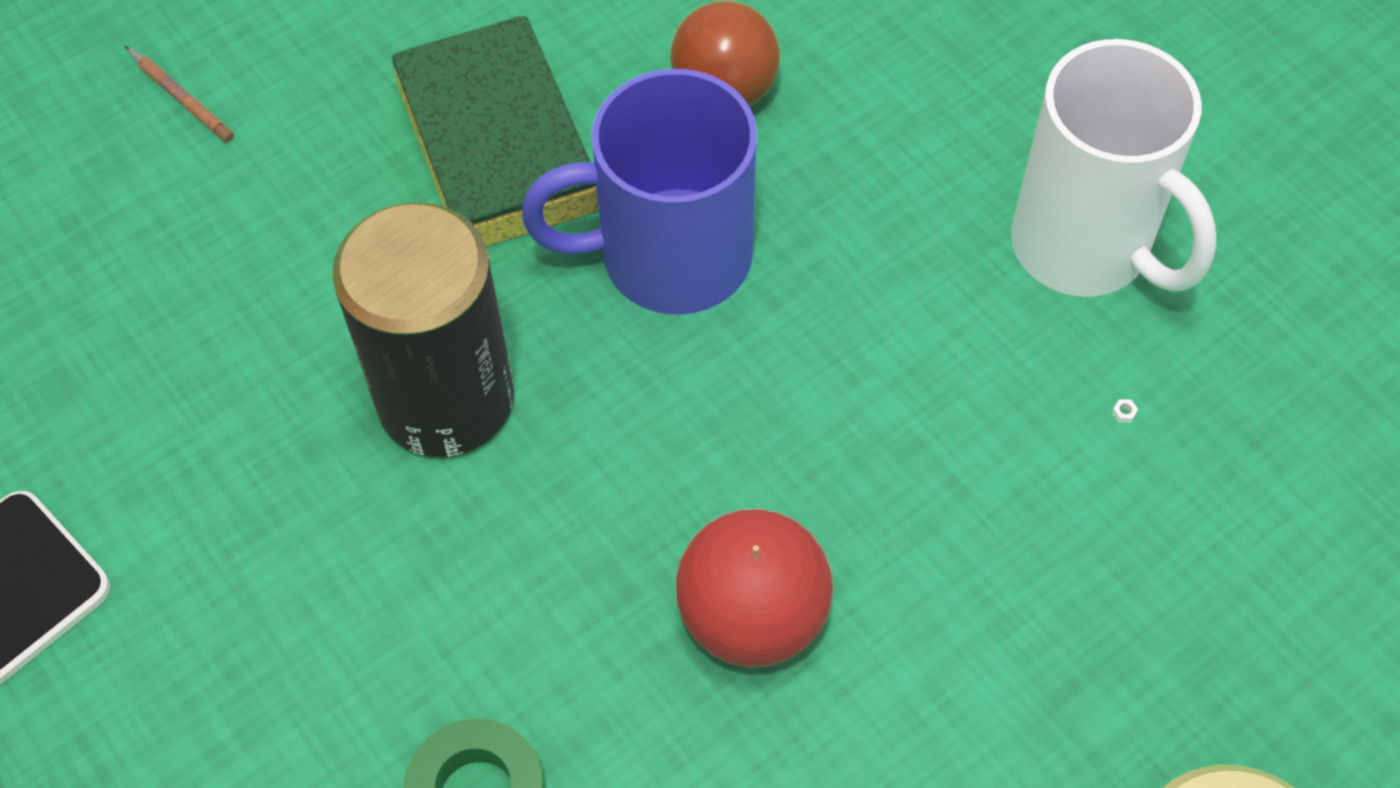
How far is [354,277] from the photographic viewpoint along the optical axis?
767mm

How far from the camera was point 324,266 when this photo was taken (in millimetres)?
915

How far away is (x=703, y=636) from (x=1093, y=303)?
0.272 meters

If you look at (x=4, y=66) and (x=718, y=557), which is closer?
(x=718, y=557)

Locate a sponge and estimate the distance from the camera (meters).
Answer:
(492, 125), 0.922 meters

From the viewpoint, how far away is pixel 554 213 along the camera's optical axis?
91.6 cm

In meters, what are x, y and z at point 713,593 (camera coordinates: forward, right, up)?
(0.767, 0.006, -0.084)

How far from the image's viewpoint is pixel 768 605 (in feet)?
2.503

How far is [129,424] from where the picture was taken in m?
0.873

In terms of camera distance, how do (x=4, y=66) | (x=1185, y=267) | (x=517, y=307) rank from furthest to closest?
(x=4, y=66) > (x=517, y=307) > (x=1185, y=267)

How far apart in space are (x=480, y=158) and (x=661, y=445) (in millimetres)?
175

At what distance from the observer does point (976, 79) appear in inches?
38.17

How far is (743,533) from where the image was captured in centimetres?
77.5

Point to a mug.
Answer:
(665,157)

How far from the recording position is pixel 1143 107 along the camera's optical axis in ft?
2.846

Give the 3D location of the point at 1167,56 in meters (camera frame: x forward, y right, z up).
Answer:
(0.835, 0.213, 0.154)

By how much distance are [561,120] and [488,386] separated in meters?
0.168

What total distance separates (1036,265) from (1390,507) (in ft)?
0.656

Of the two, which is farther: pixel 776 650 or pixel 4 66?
pixel 4 66
